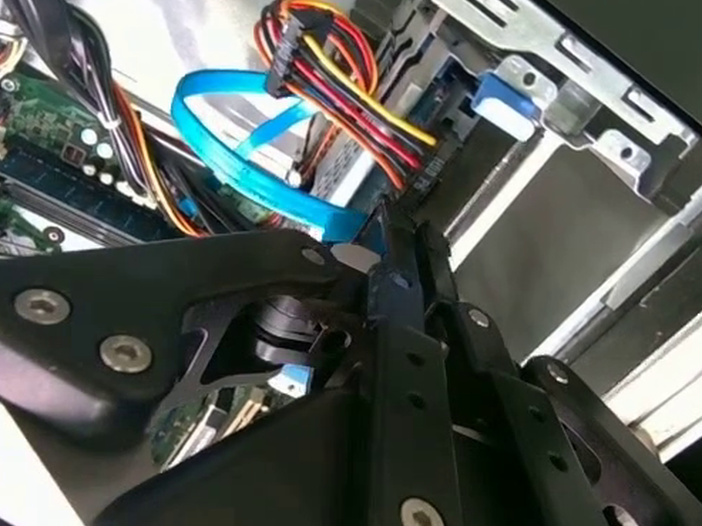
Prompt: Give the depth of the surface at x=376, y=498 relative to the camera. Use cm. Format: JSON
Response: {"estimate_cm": 6.2}

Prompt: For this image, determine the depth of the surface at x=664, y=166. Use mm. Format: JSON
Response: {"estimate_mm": 148}

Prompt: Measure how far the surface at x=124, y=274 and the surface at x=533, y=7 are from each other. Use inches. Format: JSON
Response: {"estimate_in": 4.0}

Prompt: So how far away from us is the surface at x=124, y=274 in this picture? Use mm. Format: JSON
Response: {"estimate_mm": 83}

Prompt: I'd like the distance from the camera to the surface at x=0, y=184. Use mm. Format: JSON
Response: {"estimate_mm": 296}

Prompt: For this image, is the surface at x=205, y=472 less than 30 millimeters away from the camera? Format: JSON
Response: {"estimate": false}

